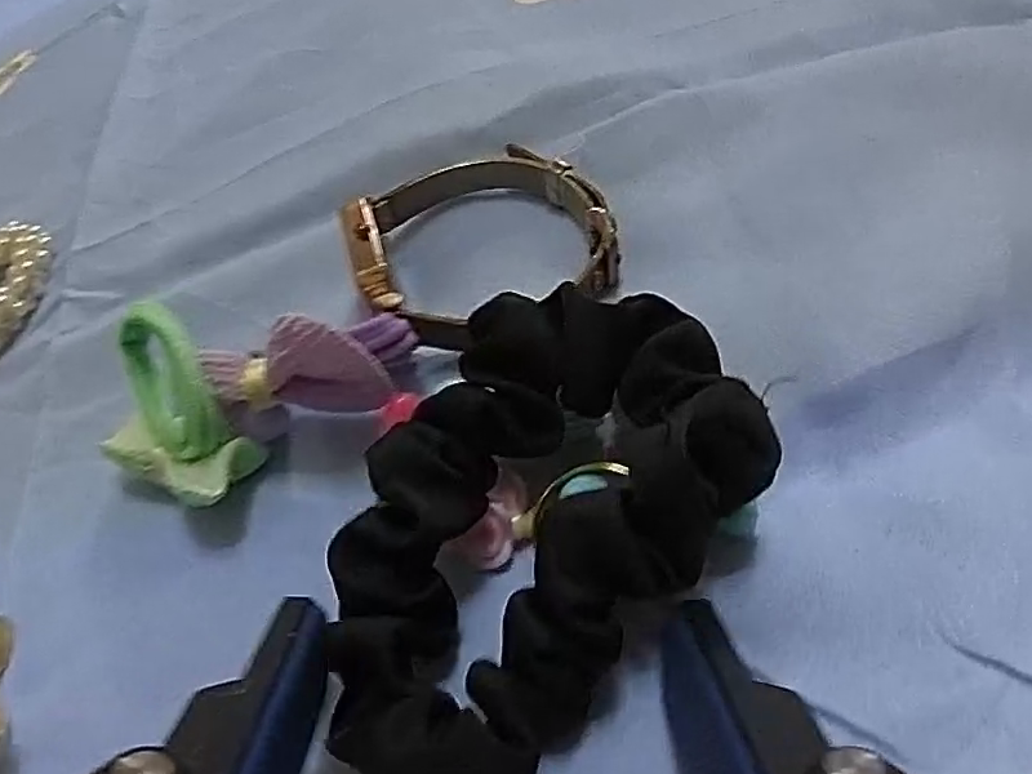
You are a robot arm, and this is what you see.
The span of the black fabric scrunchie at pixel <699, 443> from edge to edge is 1.9in.
